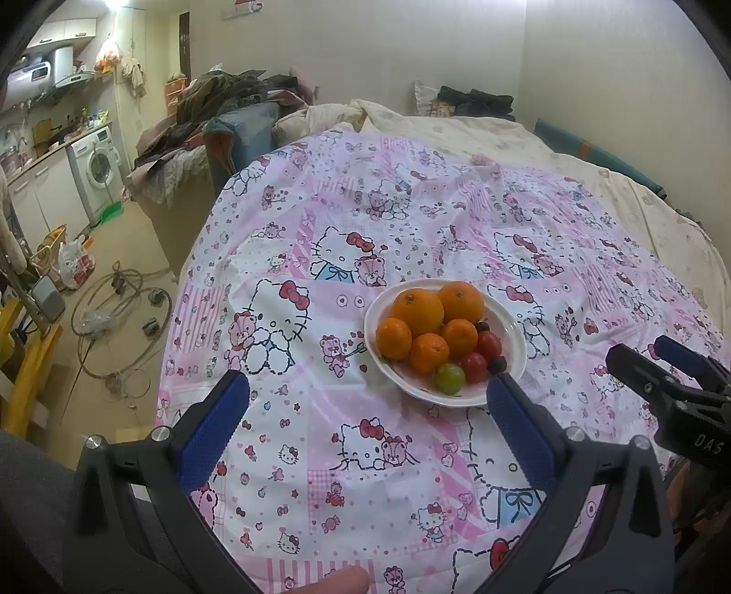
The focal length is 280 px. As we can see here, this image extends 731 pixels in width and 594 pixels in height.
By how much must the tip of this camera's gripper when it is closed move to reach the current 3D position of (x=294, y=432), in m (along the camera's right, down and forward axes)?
(-0.064, 0.088, 0.092)

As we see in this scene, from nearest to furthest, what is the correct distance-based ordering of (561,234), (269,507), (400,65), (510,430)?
(510,430)
(269,507)
(561,234)
(400,65)

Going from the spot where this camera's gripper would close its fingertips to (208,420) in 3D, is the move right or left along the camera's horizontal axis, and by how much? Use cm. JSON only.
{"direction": "left", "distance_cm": 4.7}

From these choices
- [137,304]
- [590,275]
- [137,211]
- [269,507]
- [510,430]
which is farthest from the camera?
[137,211]

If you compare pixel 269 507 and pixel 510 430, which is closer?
pixel 510 430

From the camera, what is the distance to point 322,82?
1206 millimetres

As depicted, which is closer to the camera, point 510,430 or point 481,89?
point 510,430

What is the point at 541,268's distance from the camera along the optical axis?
428mm

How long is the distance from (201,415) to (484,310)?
0.359 meters

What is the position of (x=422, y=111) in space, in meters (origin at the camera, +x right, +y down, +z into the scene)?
(0.319, -1.041, 1.354)

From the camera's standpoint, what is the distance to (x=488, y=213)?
0.556 metres

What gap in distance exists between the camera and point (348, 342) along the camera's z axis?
0.309m

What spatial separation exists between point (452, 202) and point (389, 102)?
48.93 inches

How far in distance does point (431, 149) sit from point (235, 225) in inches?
26.50

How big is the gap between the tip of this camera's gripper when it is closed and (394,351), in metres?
0.153

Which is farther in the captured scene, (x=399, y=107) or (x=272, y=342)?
(x=399, y=107)

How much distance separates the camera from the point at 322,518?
6.68 inches

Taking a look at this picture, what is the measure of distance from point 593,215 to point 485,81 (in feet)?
4.208

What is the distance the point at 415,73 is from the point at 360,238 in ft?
4.844

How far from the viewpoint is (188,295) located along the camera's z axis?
0.337 meters

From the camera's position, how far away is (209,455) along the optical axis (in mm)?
64

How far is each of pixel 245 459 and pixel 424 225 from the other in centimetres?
45.0

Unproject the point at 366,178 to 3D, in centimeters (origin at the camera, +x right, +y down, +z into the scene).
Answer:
(-0.2, -24.4, 56.6)

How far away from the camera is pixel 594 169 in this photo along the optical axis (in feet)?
2.533

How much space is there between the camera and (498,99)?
1.217m

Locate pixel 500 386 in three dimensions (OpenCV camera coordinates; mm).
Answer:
(49, 34, 91)

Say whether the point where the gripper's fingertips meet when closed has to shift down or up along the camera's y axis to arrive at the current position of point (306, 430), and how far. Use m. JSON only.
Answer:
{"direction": "down", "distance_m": 0.087}
